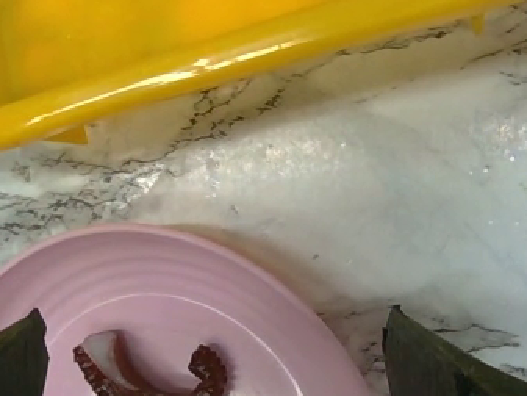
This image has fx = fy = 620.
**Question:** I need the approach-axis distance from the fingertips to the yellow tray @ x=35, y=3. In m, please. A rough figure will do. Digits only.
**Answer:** 0.16

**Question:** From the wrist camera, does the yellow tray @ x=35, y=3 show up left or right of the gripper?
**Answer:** left

